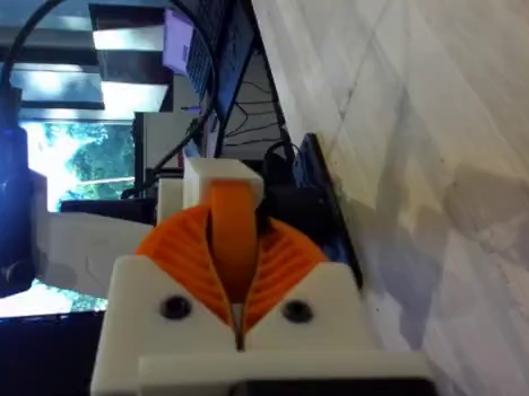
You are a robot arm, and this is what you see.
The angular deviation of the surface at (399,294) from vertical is 90°.
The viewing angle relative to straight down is 74°.
